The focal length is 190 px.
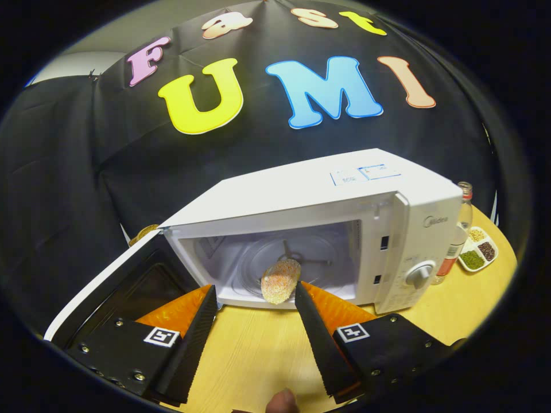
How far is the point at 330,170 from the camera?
0.292 m

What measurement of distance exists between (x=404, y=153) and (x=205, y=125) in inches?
27.55

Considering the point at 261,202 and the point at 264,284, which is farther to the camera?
the point at 264,284

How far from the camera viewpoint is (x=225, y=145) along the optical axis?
58.7 cm

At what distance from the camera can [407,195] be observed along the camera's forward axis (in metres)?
0.144

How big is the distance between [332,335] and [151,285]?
9.61 inches

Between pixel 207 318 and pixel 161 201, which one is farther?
pixel 161 201

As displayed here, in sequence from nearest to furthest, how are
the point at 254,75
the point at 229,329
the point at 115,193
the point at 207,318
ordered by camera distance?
the point at 207,318, the point at 229,329, the point at 254,75, the point at 115,193

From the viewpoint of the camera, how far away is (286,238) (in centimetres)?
47.1

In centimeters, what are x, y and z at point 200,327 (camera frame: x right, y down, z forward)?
(-4.3, 8.4, 8.1)

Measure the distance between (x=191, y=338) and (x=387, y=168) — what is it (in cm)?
29.3

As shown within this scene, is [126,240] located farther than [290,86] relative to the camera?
Yes

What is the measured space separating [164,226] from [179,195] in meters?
0.491

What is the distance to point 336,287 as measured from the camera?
286mm

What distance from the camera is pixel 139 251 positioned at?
189 millimetres

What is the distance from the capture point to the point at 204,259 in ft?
1.016

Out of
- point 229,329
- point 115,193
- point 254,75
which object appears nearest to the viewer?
point 229,329

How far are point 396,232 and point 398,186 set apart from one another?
56 millimetres

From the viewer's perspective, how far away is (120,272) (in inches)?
5.83

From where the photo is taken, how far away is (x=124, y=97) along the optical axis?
1.469ft

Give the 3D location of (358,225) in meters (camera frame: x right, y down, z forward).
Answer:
(0.100, 0.024, 0.203)

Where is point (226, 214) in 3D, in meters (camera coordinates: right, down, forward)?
(-0.062, 0.011, 0.226)

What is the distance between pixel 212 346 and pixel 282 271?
0.717ft
